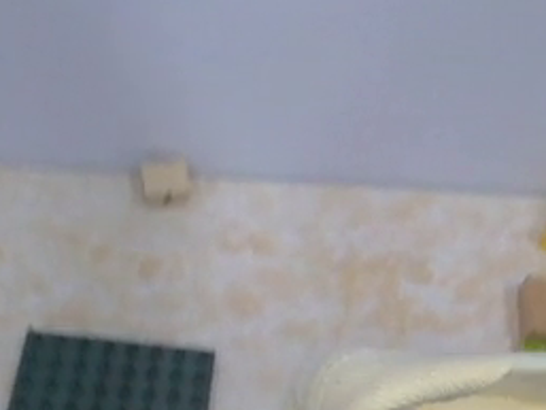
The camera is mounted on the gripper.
From the camera, how far is pixel (266, 177)? (in cm) 74.5 cm
From the camera, how far is pixel (336, 234)? (in cm) 72.0 cm
From the camera, how far is pixel (540, 194)? (in cm) 76.8 cm
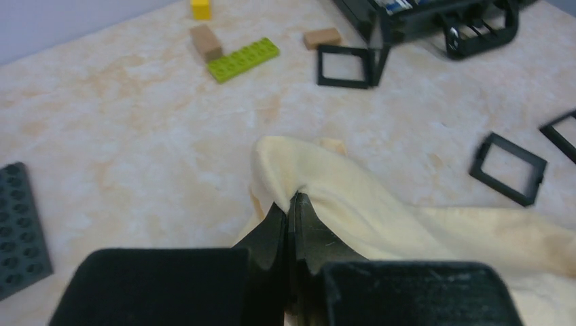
From the camera, how far is pixel (200, 117)? (in cm) 34.9 cm
From the camera, how far is pixel (398, 14)? (in cm) 38.0 cm
From the camera, how far is pixel (73, 80)? (in cm) 36.4 cm
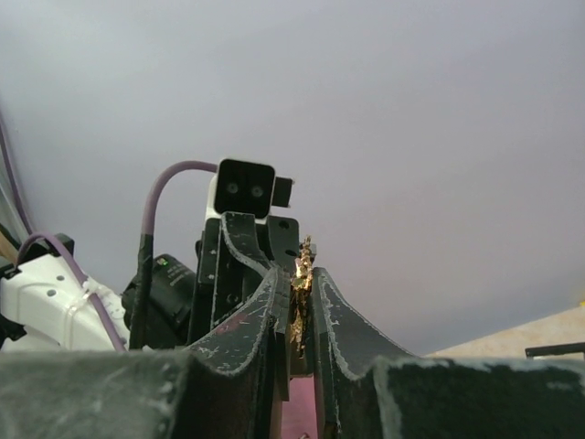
From the camera, how far is pixel (92, 339)? (in cm) 36.2 cm
From the camera, how far is pixel (331, 101)? (in cm) 63.9 cm
From the camera, how far is pixel (206, 320)? (in cm) 23.4 cm
